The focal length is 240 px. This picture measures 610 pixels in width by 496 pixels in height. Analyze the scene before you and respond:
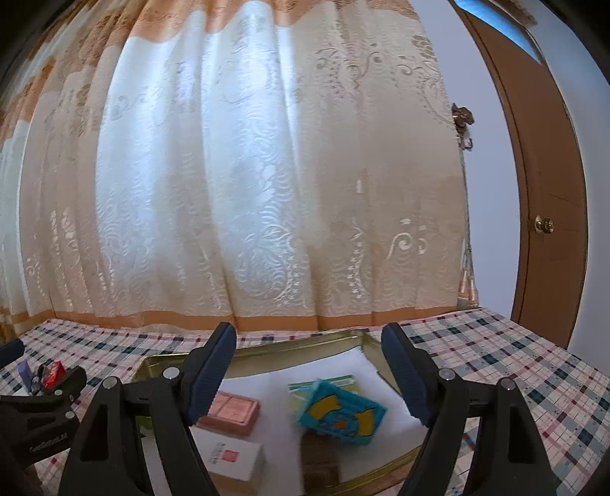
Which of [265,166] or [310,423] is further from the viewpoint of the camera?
[265,166]

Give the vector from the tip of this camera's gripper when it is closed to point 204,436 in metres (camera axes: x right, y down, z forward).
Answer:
(-0.087, 0.107, 0.012)

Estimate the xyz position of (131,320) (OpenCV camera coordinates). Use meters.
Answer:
(-0.373, 0.121, 0.383)

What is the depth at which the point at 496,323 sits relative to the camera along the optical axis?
0.348 metres

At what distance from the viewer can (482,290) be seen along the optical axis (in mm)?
491

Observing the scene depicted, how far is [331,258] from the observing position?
1.290 feet

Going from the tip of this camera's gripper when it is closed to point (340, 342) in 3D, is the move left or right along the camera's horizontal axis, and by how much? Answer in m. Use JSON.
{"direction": "right", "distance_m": 0.043}

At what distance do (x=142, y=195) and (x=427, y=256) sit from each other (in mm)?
569

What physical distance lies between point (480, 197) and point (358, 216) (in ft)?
1.189

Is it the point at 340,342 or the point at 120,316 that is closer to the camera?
the point at 340,342

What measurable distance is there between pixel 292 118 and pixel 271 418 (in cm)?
43.3

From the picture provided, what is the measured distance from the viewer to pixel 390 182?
1.171 ft

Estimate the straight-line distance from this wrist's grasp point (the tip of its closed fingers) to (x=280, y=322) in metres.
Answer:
0.294

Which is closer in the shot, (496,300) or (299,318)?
(299,318)

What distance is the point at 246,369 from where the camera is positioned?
26.8 cm

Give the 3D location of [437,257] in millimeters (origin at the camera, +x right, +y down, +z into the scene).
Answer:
(247, -10, 397)

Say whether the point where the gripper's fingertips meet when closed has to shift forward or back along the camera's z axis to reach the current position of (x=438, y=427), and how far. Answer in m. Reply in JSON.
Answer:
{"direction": "back", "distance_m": 0.084}

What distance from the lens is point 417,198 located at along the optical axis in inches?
14.37

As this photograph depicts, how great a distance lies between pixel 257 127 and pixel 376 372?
39.5 centimetres

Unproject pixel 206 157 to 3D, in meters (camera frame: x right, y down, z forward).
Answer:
(-0.168, -0.176, 0.337)

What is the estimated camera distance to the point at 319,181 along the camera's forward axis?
367 mm

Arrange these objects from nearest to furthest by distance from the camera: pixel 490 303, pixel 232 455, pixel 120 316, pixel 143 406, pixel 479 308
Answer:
1. pixel 143 406
2. pixel 232 455
3. pixel 120 316
4. pixel 479 308
5. pixel 490 303

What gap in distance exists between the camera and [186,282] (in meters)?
0.381

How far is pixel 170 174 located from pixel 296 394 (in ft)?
1.257

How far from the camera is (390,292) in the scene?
0.408m

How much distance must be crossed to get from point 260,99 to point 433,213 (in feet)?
1.180

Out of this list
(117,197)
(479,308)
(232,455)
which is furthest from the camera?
(479,308)
